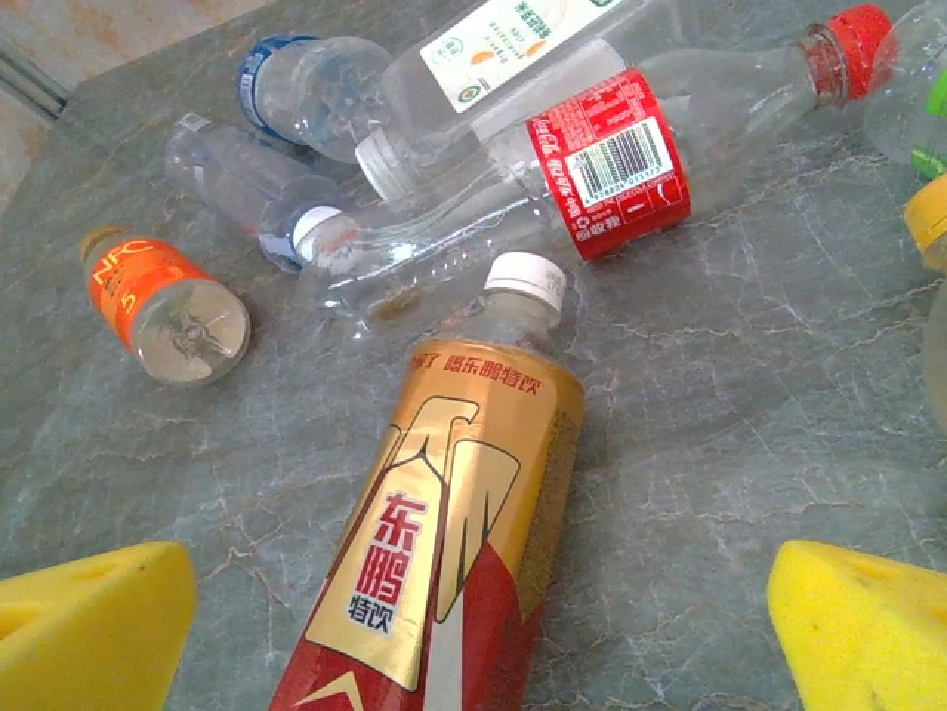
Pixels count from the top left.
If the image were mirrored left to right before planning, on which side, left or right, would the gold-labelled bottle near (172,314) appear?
Right.

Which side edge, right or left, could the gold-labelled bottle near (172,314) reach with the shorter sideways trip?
Left.

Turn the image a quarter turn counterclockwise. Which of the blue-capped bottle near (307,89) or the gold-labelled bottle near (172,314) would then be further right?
The gold-labelled bottle.

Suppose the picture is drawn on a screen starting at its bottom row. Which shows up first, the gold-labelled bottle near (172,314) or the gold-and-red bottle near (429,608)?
The gold-and-red bottle.

